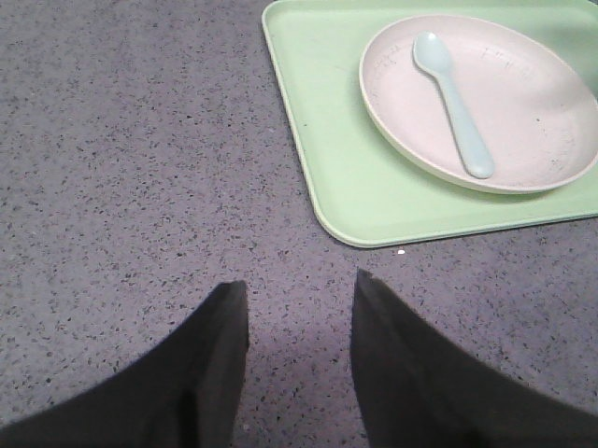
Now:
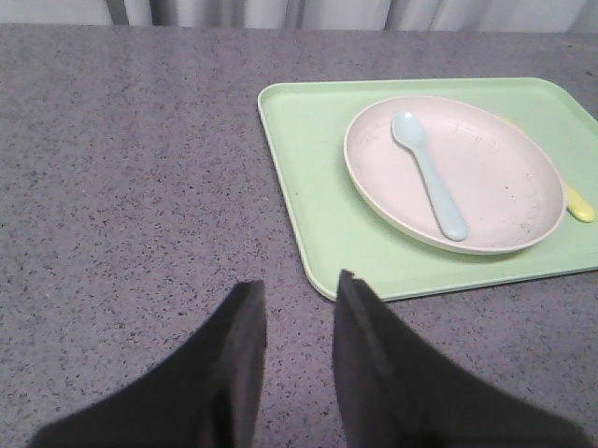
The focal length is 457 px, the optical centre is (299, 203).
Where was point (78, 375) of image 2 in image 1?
[69, 319]
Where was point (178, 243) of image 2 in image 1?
[176, 178]
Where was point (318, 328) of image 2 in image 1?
[327, 271]
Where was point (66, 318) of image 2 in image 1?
[55, 258]
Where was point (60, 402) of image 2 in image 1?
[51, 347]
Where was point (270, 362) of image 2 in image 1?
[276, 307]
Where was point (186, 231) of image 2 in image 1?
[184, 165]
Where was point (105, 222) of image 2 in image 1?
[94, 154]
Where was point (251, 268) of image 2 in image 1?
[256, 206]
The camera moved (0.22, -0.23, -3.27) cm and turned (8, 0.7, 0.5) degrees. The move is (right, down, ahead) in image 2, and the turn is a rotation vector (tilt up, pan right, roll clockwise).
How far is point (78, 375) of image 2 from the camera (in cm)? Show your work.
Same point in image 1: (69, 319)
Lens distortion: small
Corrected for the turn = (69, 319) rotated by (-8, -0.7, -0.5) degrees = (52, 393)
Parallax in x = 52 - 78 = -26 px
Pixels from centre = 52 - 299 = -247 px
Depth = (focal length * move right - pixels from centre * move ahead) / parallax = (457 * 0.22 - (-247) * (-3.27)) / (-26) = (100.54 - 807.69) / (-26) = -707.15 / (-26) = 27.2 cm
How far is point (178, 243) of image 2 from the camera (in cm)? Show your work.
Same point in image 1: (176, 178)
Lens distortion: small
Corrected for the turn = (176, 178) rotated by (-8, -0.7, -0.5) degrees = (170, 243)
Parallax in x = 170 - 178 = -8 px, too small to triangulate
Depth: about 35.0 cm
